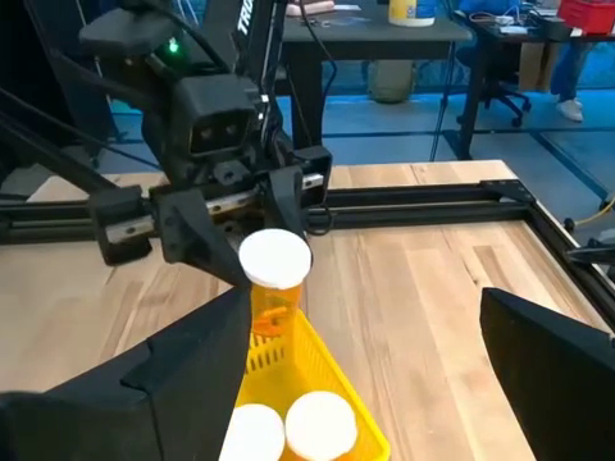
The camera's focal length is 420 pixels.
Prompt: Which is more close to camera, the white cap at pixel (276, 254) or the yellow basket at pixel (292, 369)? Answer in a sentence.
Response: Between the white cap at pixel (276, 254) and the yellow basket at pixel (292, 369), the one closer to the camera is the white cap.

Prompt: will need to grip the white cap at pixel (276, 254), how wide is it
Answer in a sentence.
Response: The width of the white cap at pixel (276, 254) is 4.4 cm.

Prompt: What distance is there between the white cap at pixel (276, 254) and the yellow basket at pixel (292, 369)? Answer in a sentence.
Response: The distance from the white cap at pixel (276, 254) to the yellow basket at pixel (292, 369) is 15.5 cm.

